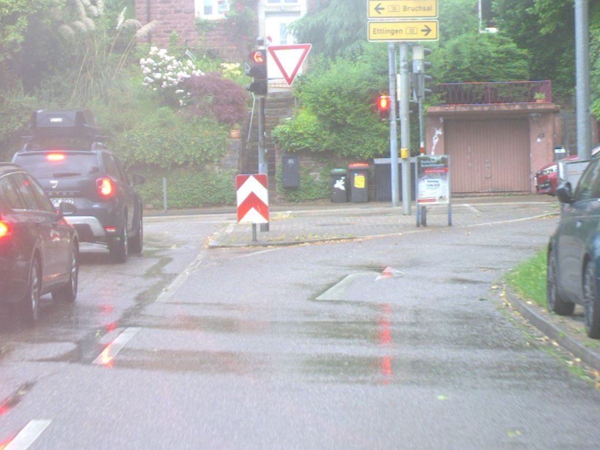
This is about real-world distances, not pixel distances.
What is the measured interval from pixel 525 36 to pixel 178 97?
10.0m

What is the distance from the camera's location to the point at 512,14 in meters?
59.3

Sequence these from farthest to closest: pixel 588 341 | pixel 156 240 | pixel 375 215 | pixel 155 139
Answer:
pixel 155 139, pixel 375 215, pixel 156 240, pixel 588 341

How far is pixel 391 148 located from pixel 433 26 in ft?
47.3

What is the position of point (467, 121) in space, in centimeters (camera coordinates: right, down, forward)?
(453, -279, 5118)

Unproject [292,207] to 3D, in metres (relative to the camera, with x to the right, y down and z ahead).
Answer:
(-0.12, -0.27, 29.69)

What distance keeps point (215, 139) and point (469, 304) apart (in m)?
15.7

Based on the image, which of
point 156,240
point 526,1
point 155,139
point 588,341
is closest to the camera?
point 588,341

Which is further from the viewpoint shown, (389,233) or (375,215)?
(375,215)

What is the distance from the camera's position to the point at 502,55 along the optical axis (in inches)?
2087

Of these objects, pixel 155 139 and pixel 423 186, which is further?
pixel 155 139

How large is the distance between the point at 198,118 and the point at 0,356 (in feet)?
120

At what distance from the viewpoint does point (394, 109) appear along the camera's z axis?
52.0 m

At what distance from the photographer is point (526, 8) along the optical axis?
5638cm

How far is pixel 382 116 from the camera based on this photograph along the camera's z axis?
5186 centimetres

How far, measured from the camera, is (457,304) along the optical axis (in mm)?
37533

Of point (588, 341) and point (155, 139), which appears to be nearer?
point (588, 341)

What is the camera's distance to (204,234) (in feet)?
97.4

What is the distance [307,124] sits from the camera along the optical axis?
51560 mm

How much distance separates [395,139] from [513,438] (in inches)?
1644

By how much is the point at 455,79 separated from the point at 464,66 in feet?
5.79

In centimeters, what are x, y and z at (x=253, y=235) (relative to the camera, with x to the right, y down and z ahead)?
(-73, 16, 2983)

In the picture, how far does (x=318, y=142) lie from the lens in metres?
51.5
